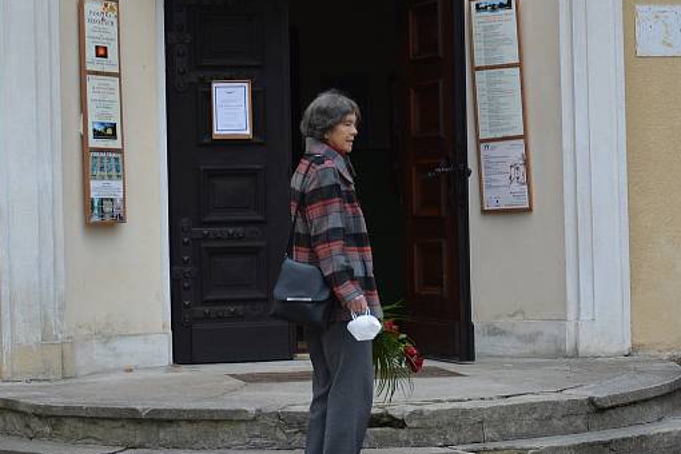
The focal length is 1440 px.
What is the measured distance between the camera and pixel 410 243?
9.96m

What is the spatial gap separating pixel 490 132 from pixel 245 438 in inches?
132

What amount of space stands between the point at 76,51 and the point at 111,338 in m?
1.86

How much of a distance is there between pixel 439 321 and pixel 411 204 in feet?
2.86

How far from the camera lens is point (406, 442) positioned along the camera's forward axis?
7254mm

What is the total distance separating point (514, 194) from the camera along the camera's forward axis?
9719 millimetres

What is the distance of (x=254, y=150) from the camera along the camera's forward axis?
9.76m

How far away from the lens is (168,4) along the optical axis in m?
9.65

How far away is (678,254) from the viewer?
9.71 m

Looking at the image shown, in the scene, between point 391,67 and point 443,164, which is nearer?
point 443,164

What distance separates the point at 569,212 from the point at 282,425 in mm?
3116

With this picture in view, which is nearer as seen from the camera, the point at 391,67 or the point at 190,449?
the point at 190,449

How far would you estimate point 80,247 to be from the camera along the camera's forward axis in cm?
912

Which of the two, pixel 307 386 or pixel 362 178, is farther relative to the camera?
pixel 362 178

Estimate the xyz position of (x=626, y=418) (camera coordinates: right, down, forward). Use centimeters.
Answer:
(156, 104, 790)

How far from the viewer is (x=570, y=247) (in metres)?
9.61

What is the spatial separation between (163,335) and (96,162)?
1.27m

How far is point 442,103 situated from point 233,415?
3108mm

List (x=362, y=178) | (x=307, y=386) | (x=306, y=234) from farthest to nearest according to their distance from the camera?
(x=362, y=178) → (x=307, y=386) → (x=306, y=234)

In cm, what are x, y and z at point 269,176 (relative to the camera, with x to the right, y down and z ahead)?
(-49, -34, 977)

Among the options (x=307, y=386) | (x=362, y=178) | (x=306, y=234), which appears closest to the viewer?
(x=306, y=234)

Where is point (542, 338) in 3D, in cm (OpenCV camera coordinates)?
(135, 74, 966)

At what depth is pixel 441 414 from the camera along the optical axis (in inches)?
288
